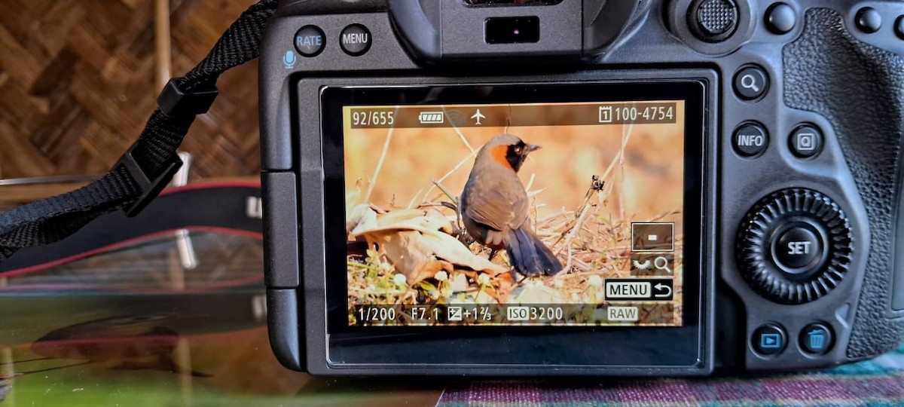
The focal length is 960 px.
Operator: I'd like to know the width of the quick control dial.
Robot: 2.2 centimetres
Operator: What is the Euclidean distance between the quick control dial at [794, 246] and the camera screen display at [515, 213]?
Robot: 5.1 centimetres
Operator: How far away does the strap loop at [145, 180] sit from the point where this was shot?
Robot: 20.1 centimetres
